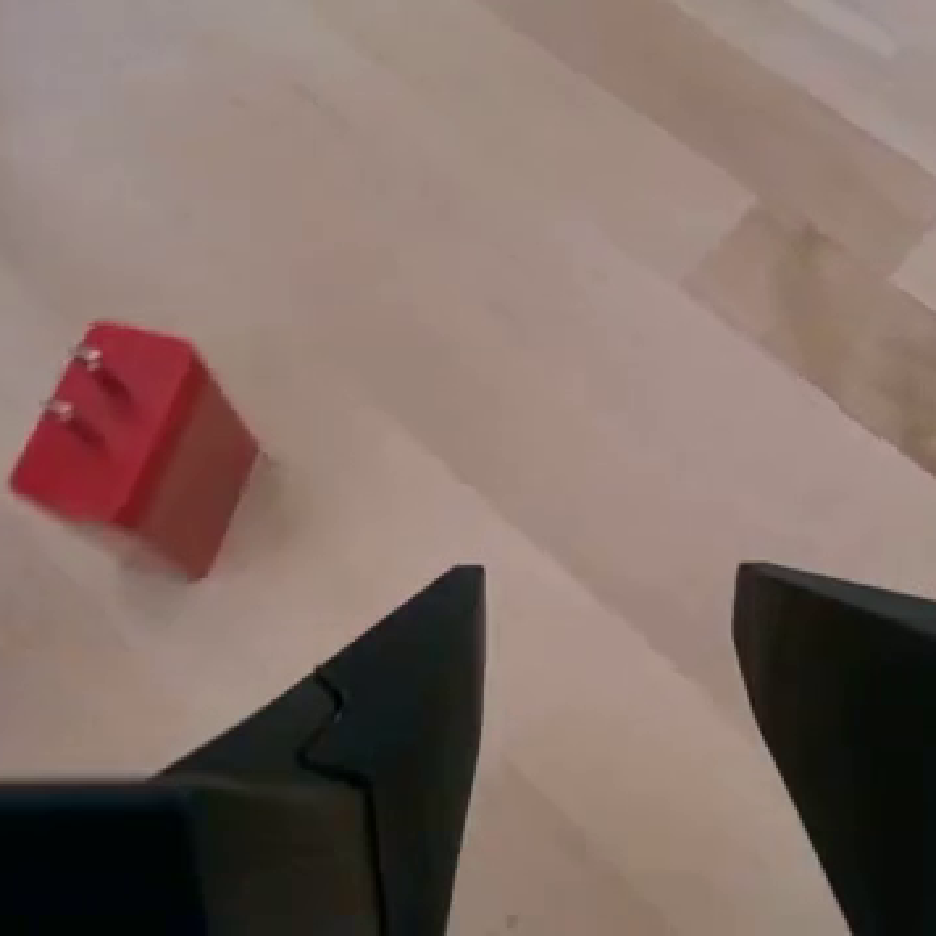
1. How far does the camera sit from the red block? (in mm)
190 mm
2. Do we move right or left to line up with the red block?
Left
